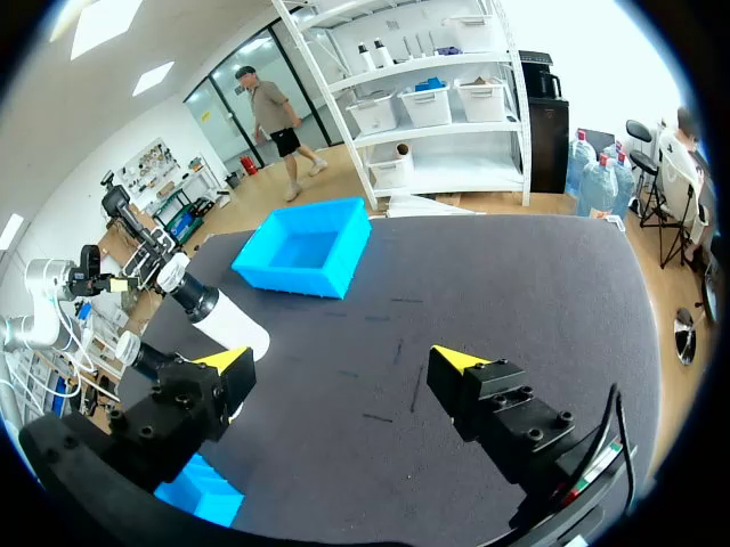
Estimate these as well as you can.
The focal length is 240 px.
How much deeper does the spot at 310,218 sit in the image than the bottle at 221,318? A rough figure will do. 20 cm
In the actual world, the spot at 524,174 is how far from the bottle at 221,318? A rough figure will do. 160 cm
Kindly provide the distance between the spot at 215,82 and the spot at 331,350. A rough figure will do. 493 cm
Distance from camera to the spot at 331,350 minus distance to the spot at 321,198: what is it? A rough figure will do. -199 cm
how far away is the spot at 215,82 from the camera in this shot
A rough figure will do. 287 cm
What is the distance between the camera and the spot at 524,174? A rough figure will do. 111 cm
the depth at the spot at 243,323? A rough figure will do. 32 cm
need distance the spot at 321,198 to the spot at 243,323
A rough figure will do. 213 cm
